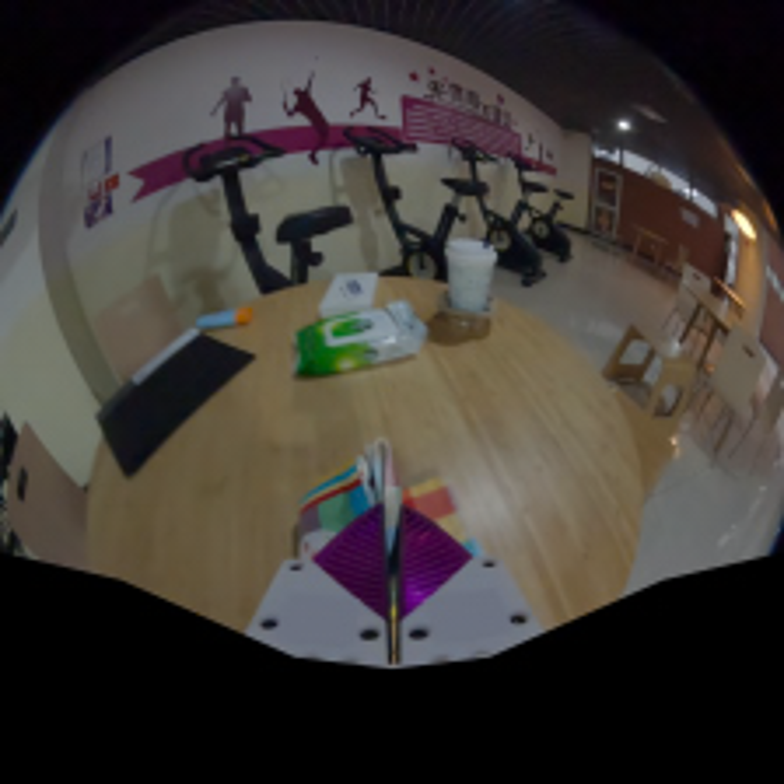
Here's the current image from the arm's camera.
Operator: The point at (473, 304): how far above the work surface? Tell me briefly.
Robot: Its height is 4.6 centimeters.
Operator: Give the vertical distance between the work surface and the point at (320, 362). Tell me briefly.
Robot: Its height is 1.8 centimeters.
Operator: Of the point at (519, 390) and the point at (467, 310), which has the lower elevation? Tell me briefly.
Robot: It's the point at (519, 390).
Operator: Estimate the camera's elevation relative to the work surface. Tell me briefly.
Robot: It's 29.1 centimeters up.
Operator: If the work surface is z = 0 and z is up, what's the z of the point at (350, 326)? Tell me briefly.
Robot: Its height is 4.1 centimeters.
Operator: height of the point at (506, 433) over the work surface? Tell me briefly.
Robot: Its height is 0.0 centimeters.
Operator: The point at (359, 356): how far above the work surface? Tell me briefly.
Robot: Its height is 2.0 centimeters.
